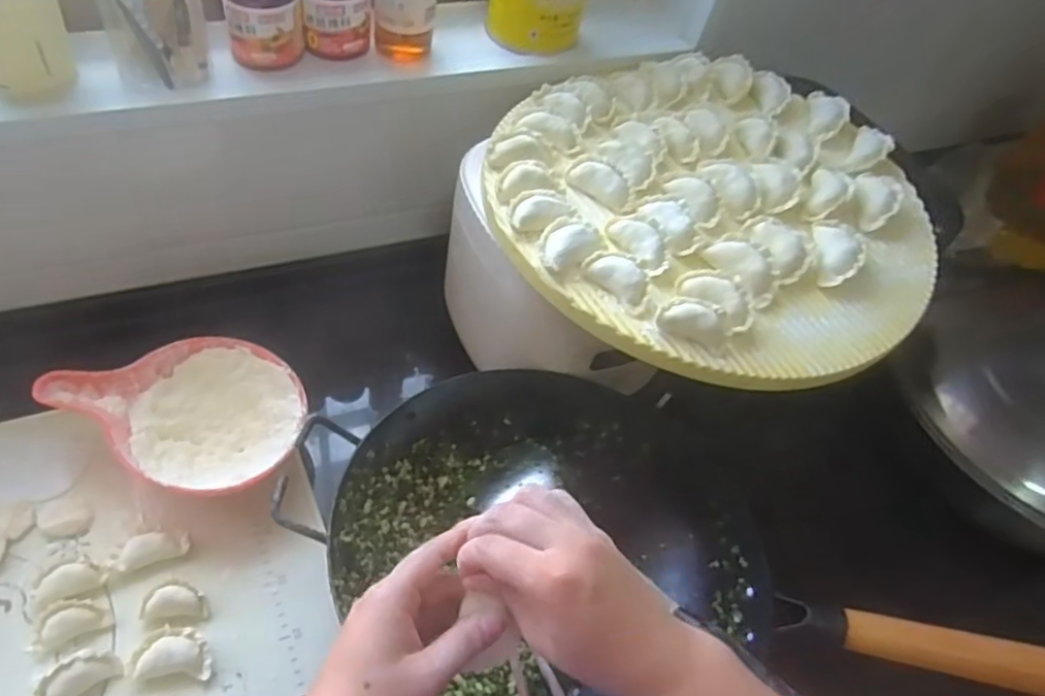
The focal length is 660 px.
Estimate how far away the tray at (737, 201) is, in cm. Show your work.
Edges: (487, 224), (933, 224)
Real size ~ 38.9 cm
Size in pixels = 933 - 487 = 446 px
Distance = focal length * real size / size in pixels = 660 * 38.9 / 446 = 57.6 cm
